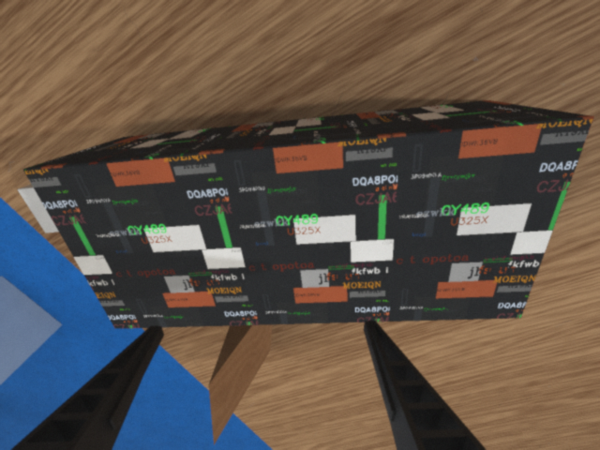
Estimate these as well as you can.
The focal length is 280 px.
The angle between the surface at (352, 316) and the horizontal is 0 deg.
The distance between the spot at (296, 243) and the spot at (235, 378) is 150 mm.
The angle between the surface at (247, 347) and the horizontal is 71 deg.
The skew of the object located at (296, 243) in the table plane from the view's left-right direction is 6 deg.
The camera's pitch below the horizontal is 62 deg.
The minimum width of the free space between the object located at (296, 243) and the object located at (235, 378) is 39 mm.
